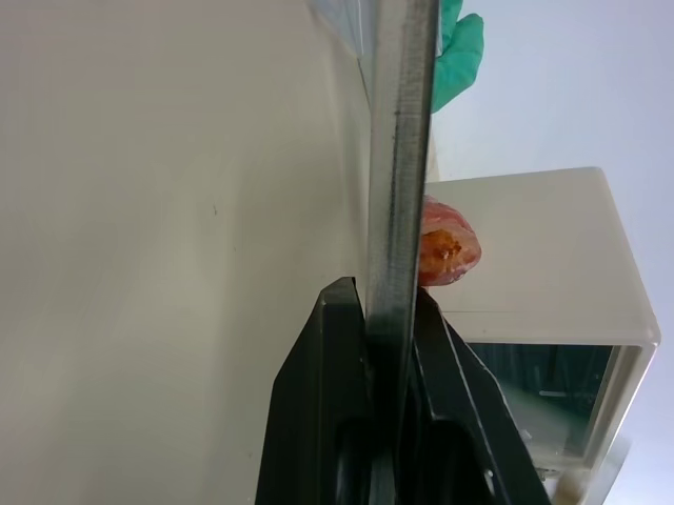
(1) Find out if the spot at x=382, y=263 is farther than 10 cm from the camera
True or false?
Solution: false
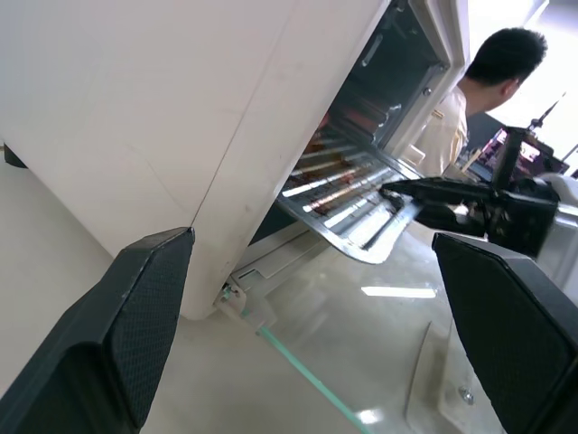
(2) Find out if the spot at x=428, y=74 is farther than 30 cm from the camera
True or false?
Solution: true
